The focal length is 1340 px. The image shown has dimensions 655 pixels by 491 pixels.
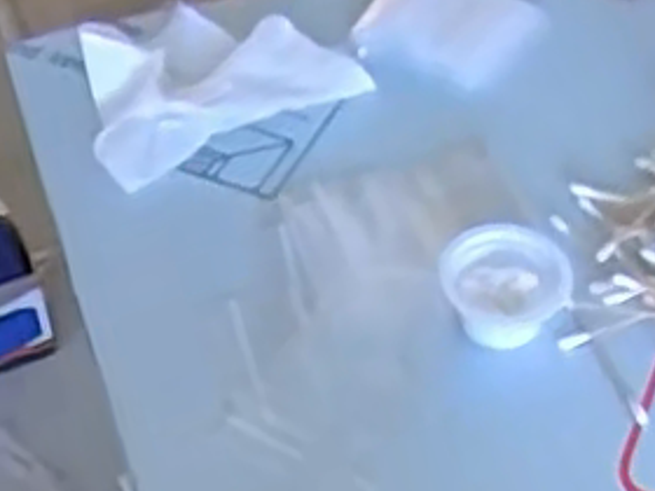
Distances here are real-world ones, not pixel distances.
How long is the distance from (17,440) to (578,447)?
665 mm

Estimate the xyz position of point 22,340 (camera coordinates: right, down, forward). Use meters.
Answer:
(-0.252, 0.078, 1.132)

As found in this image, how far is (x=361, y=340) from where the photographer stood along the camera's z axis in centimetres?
56.3

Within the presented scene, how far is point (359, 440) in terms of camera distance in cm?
54.2

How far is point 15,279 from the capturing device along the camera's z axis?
1.084 metres

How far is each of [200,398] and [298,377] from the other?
4.1 centimetres

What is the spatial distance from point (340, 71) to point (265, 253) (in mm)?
121

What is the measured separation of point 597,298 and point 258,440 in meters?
0.156

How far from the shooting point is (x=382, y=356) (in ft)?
1.840

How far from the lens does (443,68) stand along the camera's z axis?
68.0 cm

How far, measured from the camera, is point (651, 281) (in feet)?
1.888

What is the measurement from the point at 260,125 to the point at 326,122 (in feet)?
0.113

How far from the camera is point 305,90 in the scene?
25.97 inches

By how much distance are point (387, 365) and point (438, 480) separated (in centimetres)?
5.4

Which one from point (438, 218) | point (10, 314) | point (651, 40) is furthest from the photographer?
point (10, 314)

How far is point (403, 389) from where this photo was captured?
1.814 ft

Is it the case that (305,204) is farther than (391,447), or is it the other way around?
(305,204)

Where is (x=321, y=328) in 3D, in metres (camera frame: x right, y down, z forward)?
(-0.002, 0.035, 0.564)

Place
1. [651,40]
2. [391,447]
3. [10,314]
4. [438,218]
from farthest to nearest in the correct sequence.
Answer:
1. [10,314]
2. [651,40]
3. [438,218]
4. [391,447]

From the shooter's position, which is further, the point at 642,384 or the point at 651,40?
the point at 651,40

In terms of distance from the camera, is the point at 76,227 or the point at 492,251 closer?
the point at 492,251

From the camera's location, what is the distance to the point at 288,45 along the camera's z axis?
26.03 inches

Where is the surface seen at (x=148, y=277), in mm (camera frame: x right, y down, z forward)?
(-80, 14, 610)
